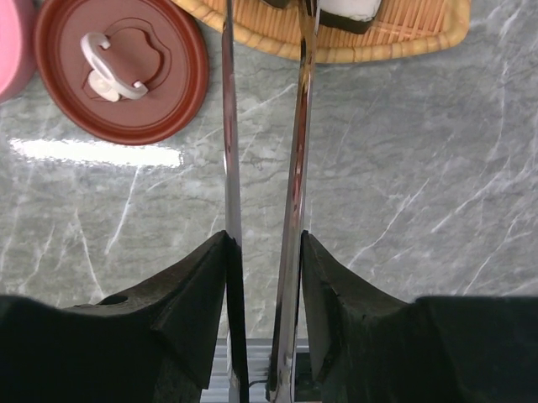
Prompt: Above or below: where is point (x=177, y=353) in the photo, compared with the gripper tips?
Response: Point (x=177, y=353) appears below the gripper tips in the photo.

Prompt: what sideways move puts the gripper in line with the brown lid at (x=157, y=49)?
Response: 7.7 cm to the left to line up with the brown lid at (x=157, y=49).

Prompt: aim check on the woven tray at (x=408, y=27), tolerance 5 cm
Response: no

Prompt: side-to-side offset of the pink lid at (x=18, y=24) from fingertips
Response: Around 16.2 cm to the left.

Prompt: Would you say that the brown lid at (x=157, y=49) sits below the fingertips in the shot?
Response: No.

